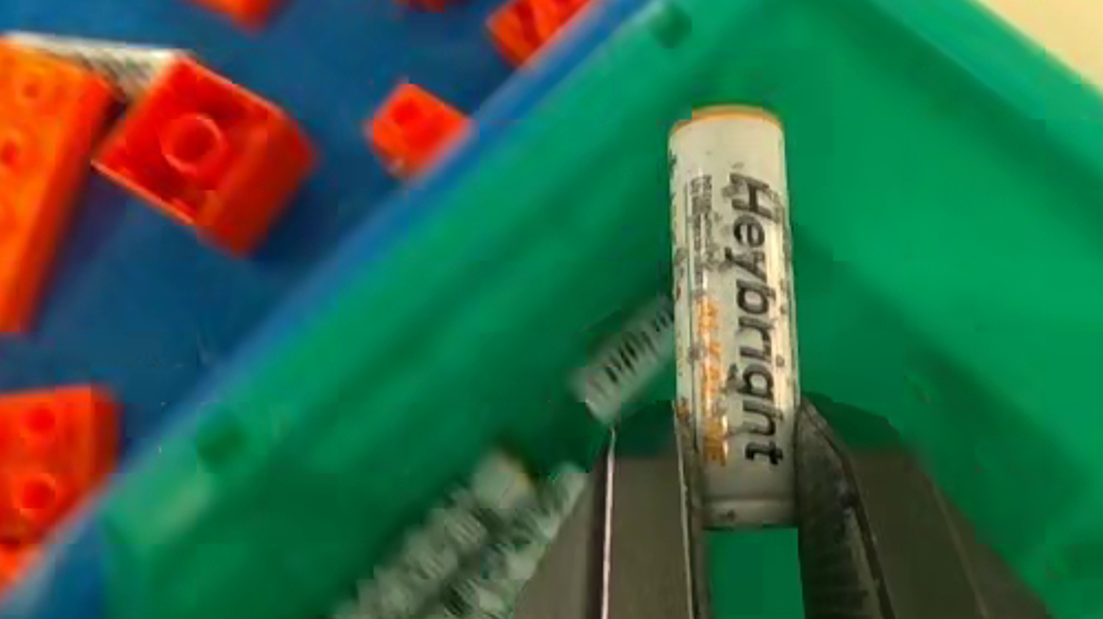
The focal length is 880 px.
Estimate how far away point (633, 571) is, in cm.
6.6
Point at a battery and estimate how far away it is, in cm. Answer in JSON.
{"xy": [734, 312], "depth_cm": 10.2}
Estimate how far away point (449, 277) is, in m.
0.124
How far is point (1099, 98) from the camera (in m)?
0.113
